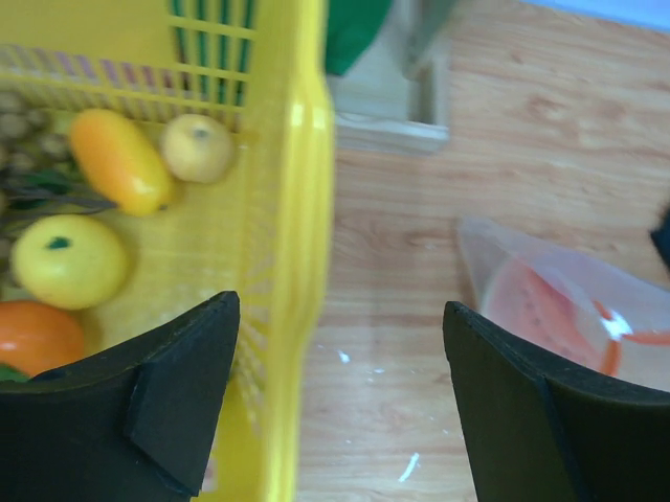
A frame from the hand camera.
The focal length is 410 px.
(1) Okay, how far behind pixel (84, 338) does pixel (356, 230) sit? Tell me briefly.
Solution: About 8cm further away.
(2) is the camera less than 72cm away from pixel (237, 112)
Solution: yes
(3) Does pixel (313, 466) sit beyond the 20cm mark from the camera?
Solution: yes
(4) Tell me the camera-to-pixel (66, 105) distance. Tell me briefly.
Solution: I'd estimate 38cm.
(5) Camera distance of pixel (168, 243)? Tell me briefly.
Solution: Somewhere near 41cm.
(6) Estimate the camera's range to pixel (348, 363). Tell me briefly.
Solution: Its depth is about 43cm.
